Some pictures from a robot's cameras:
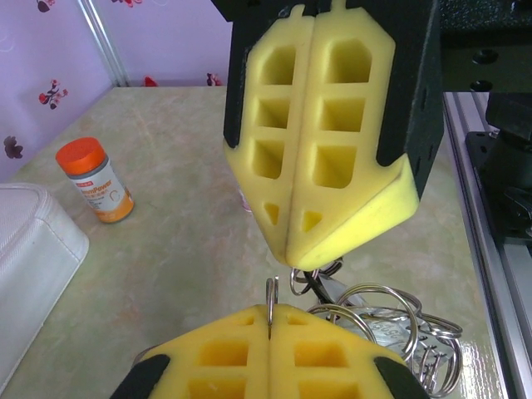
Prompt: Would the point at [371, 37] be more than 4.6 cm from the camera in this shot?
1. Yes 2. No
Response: 1. Yes

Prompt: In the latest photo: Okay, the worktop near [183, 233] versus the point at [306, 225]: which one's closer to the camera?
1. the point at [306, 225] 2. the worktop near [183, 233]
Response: 1. the point at [306, 225]

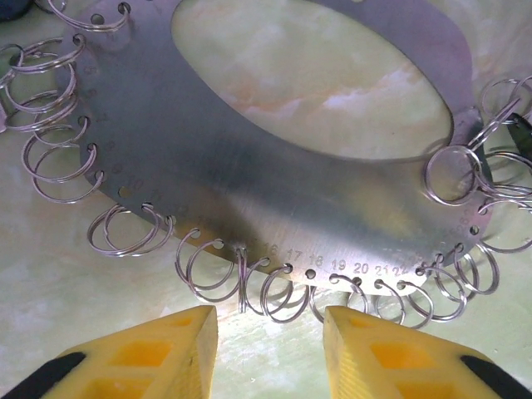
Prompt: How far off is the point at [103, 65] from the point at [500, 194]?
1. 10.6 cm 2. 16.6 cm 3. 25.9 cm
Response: 2. 16.6 cm

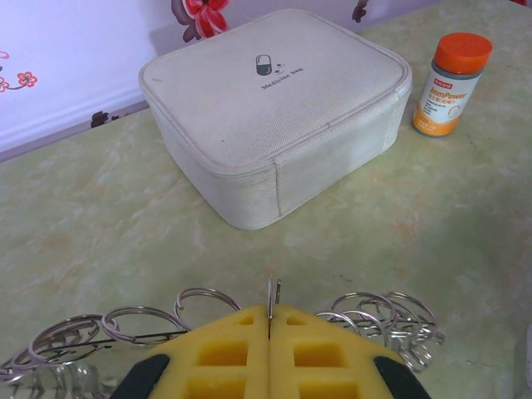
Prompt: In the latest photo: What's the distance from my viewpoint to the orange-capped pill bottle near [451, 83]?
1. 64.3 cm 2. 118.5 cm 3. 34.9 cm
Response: 3. 34.9 cm

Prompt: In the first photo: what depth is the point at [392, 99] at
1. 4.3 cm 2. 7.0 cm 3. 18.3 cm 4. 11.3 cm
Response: 2. 7.0 cm

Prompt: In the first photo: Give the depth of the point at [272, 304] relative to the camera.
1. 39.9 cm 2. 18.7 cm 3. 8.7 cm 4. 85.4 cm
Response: 3. 8.7 cm

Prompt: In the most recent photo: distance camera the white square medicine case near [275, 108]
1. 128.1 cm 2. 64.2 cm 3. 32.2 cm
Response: 3. 32.2 cm

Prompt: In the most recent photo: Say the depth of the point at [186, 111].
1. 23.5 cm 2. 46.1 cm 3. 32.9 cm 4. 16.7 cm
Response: 3. 32.9 cm

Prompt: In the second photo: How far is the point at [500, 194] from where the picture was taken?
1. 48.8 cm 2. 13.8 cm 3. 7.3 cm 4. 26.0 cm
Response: 2. 13.8 cm

